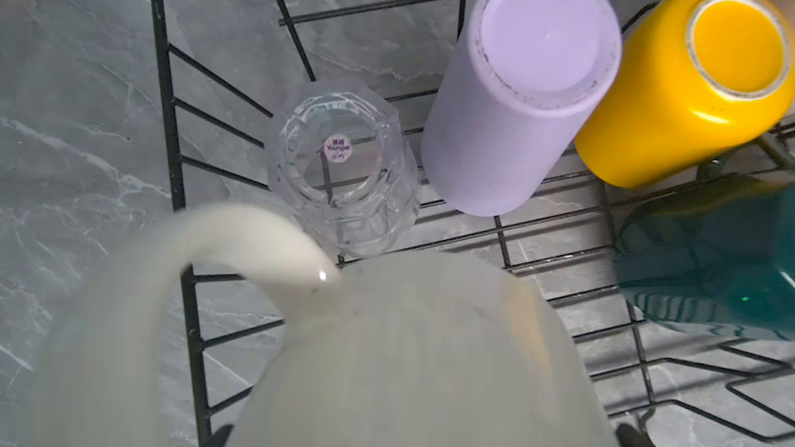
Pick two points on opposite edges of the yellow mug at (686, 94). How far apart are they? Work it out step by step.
Actual size ≈ 7.3 cm
Opposite edges: (644, 19), (719, 153)
Size in pixels = √((719 - 644)² + (153 - 19)²) = 154 px
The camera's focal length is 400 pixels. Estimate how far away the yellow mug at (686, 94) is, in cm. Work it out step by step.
Distance from the camera = focal length × actual size / size in pixels = 400 × 7.3 / 154 = 19.0 cm
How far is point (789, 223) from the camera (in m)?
0.165
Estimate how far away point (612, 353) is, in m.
0.290
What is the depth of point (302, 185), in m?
0.185
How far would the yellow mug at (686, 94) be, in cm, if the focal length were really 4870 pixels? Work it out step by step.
Distance from the camera = focal length × actual size / size in pixels = 4870 × 7.3 / 154 = 230.9 cm
